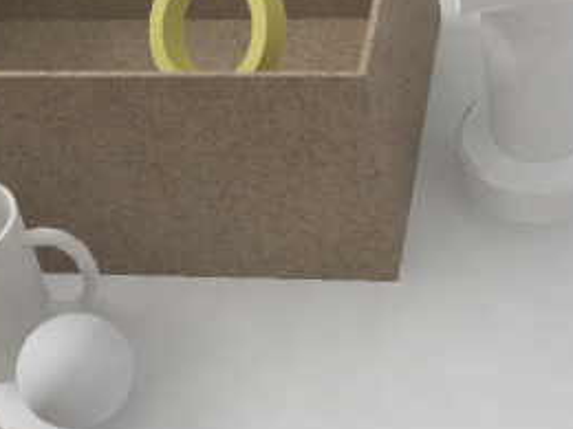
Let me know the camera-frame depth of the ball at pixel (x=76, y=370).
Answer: 91.8 centimeters.
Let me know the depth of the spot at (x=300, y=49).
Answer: 117.4 centimeters.
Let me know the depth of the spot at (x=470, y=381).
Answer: 94.2 centimeters.
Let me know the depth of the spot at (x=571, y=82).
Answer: 96.8 centimeters.
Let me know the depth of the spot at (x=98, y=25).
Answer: 123.2 centimeters.
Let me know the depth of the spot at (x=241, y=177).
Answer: 96.1 centimeters.
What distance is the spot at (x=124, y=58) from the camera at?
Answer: 119.8 centimeters.
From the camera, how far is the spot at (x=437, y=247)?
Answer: 102.0 centimeters.
